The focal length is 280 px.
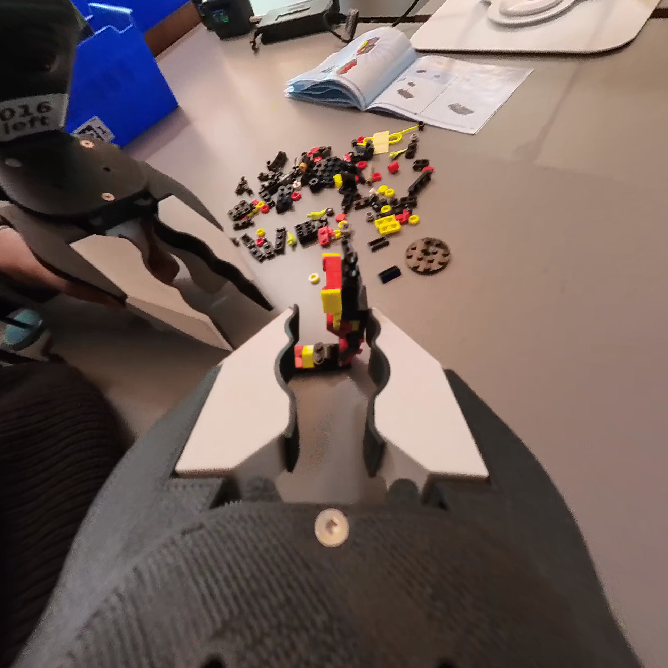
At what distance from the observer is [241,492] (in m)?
0.07

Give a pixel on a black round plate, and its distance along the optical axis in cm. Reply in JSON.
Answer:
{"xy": [428, 256], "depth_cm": 20.9}

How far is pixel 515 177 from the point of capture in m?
0.22

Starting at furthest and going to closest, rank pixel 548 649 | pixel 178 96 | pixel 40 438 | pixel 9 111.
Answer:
1. pixel 178 96
2. pixel 40 438
3. pixel 9 111
4. pixel 548 649

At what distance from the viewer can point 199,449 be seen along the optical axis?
6.7cm

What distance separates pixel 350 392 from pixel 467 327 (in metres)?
0.09

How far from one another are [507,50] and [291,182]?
263 mm

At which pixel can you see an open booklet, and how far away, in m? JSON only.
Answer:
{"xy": [397, 79], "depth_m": 0.319}

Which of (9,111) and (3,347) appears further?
(3,347)

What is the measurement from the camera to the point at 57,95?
14.5 cm

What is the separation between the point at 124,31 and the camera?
0.36 meters

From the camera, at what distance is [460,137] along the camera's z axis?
25.9cm

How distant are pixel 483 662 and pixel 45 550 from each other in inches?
7.75

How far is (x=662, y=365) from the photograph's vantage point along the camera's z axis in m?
0.15

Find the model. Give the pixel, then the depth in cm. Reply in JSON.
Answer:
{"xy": [332, 285], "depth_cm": 11.5}

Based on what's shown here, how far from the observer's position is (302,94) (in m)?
0.36

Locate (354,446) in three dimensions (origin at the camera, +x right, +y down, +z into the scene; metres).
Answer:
(0.012, 0.067, 0.167)

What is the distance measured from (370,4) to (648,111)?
446 mm

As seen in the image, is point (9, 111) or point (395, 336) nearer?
point (395, 336)

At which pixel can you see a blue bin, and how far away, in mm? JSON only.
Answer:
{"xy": [115, 83], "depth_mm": 384}

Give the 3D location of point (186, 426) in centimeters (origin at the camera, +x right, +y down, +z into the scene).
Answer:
(-3.8, 2.4, 7.2)
